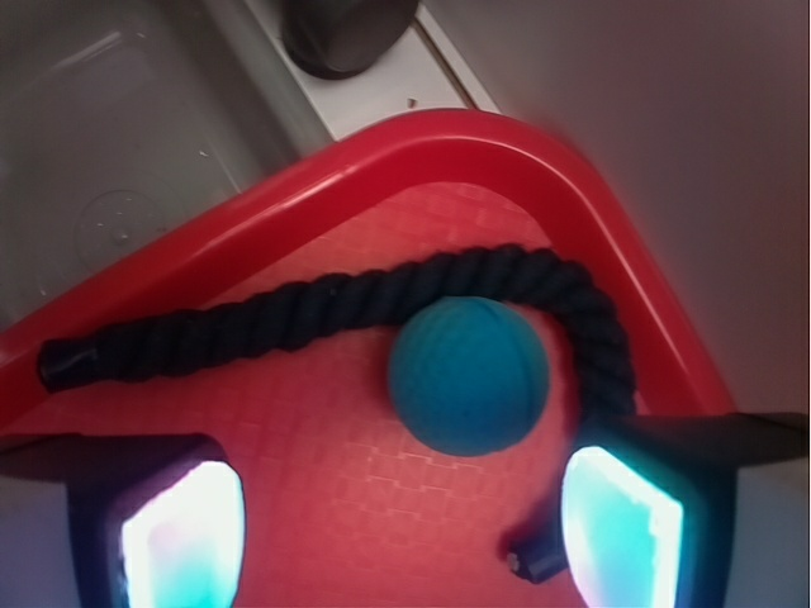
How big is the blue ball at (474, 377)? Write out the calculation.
Physical size ≈ 4.0 cm
Endpoints: (389, 377), (549, 377)
Apparent size = 549 - 389 = 160 px
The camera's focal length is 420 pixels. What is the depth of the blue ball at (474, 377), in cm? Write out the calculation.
Distance = focal length × physical size / apparent size = 420 × 4.0 / 160 = 10.5 cm
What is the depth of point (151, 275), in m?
0.104
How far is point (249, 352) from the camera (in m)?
0.114
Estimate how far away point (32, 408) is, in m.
0.110
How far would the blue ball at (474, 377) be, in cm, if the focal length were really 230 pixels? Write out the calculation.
Distance = focal length × physical size / apparent size = 230 × 4.0 / 160 = 5.8 cm
